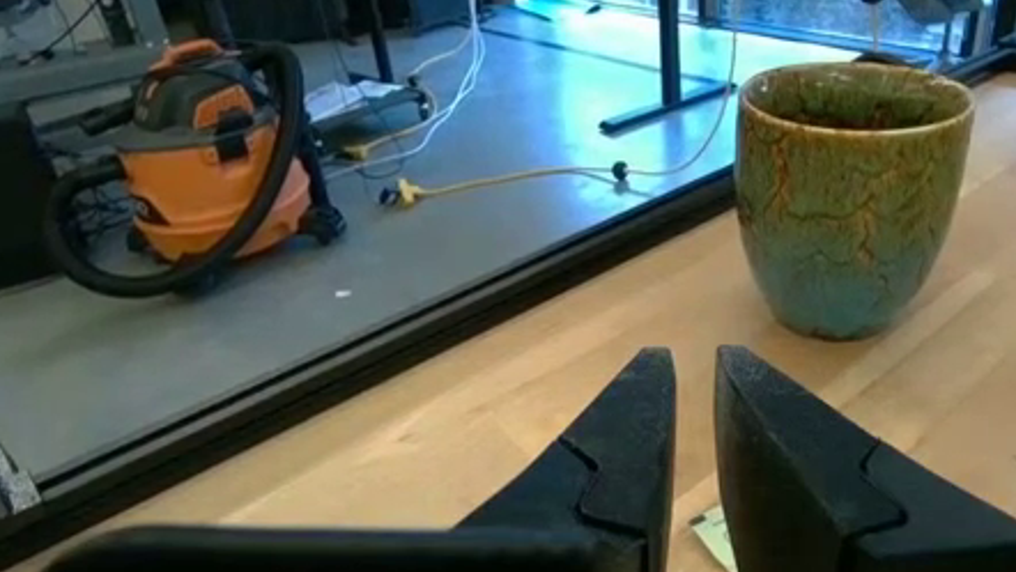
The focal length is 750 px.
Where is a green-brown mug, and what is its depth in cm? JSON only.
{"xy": [853, 201], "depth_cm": 30.3}
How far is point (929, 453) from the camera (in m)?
0.292
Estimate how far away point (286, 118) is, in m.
2.279
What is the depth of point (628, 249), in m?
0.452
